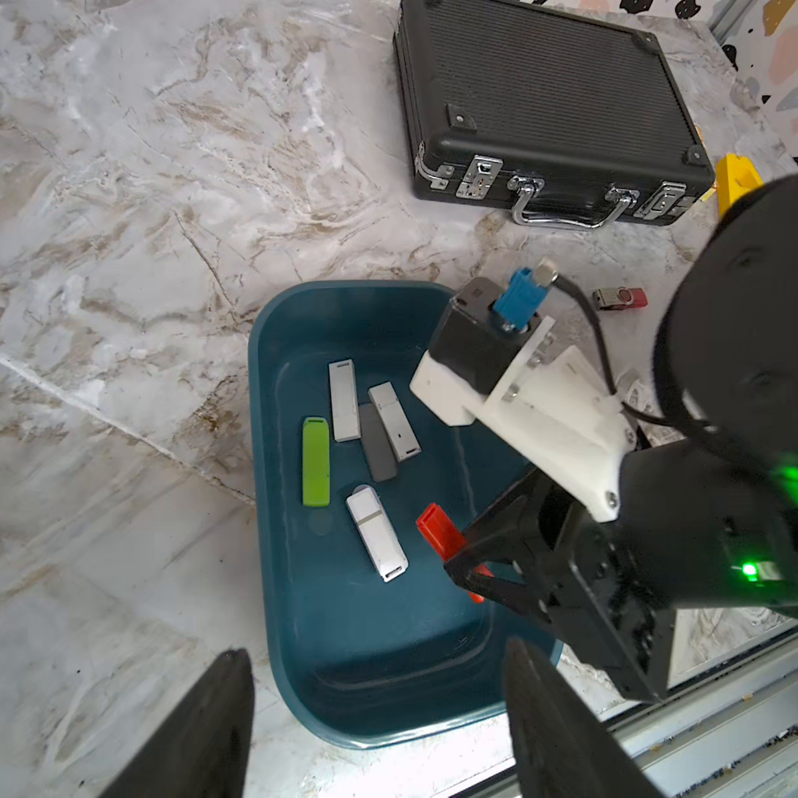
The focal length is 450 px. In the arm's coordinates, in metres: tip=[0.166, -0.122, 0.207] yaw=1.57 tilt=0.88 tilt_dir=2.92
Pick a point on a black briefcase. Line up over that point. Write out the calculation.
Black briefcase: pixel (550, 128)
Going straight down, the gripper lands at: (302, 625)
Error right in the picture ≈ 0.188 m
Error up in the picture ≈ 0.374 m
Picture right, in the arm's axes = (cos(yaw), sin(yaw)) = (cos(1.57), sin(1.57)) = (0.001, 1.000)
Picture up, in the arm's axes = (-sin(yaw), cos(yaw)) = (-1.000, 0.001)
Move = error right × picture right + error up × picture up = 0.188 × (0.001, 1.000) + 0.374 × (-1.000, 0.001) = (-0.374, 0.188) m
New position = tip + move = (0.166, -0.122) + (-0.374, 0.188) = (-0.208, 0.066) m
Length of the move = √((-0.374)² + 0.188²) = 0.419 m
Lined up before the move (within 0.02 m)? 0.419 ≥ 0.02, so no
